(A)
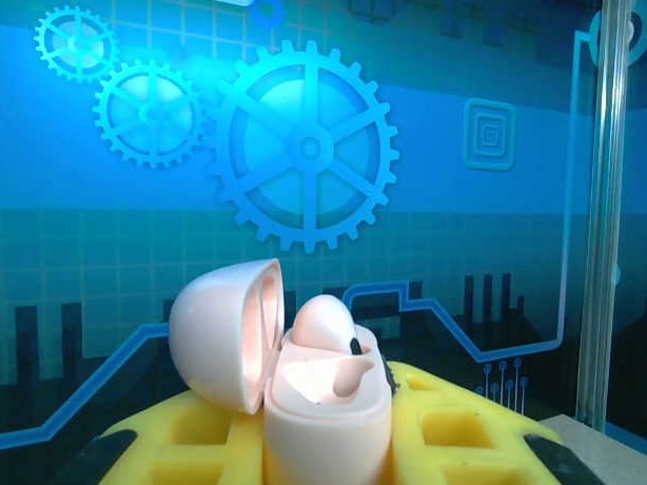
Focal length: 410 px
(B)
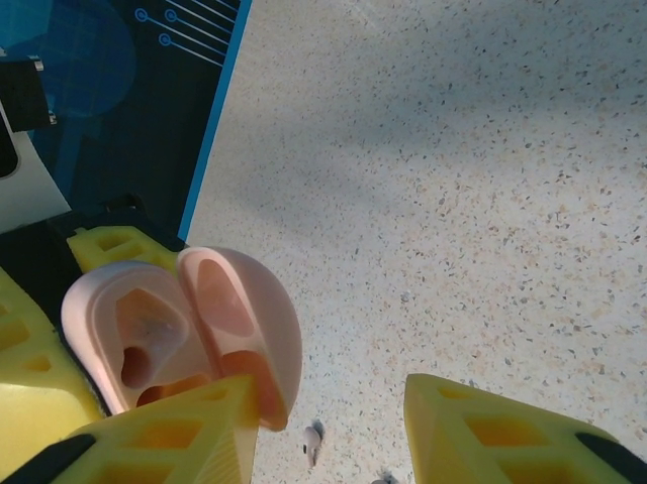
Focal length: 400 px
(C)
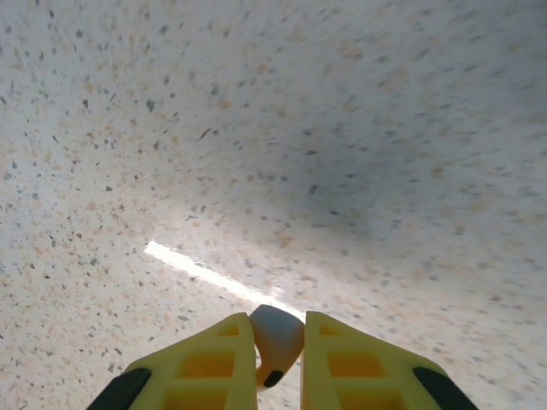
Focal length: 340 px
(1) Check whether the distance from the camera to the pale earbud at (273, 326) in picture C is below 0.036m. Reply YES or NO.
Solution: NO
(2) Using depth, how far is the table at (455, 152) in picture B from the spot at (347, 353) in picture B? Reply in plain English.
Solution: I'd say 0.173m.
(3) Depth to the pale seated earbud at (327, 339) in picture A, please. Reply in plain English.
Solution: 0.082m from the camera.
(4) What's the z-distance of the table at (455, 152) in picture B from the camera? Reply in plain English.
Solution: It's roughly 0.267m from the lens.
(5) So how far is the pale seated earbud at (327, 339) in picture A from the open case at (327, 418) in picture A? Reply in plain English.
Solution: Looks like 0.025m.
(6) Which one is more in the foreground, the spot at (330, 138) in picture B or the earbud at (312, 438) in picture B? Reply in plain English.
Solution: It's the earbud at (312, 438) in picture B.
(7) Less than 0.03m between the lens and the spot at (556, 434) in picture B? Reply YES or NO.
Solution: NO
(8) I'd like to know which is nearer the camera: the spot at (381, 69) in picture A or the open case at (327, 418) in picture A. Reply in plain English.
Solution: The open case at (327, 418) in picture A sits closer.
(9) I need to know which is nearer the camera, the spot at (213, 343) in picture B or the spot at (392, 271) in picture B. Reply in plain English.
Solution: I'd say the spot at (213, 343) in picture B.
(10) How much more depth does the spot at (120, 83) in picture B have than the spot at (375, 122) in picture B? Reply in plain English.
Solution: 0.265m farther.
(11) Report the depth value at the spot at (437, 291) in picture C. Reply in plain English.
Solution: Estimated at 0.135m.
